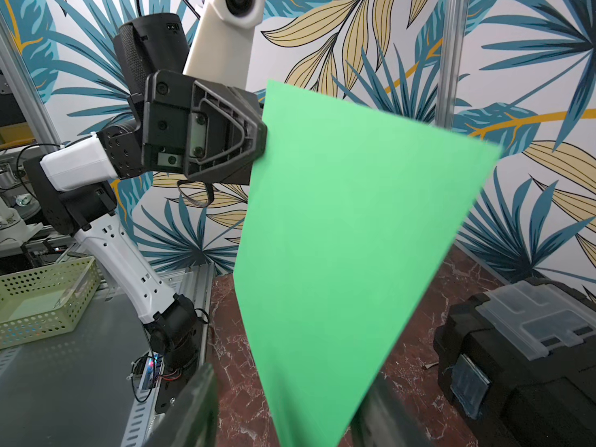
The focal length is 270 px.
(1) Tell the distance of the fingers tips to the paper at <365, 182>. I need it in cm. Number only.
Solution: 6.6
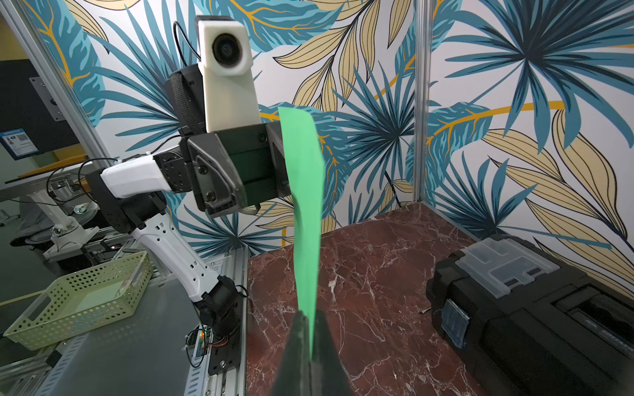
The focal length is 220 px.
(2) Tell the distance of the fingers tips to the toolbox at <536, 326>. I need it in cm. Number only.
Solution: 38.9
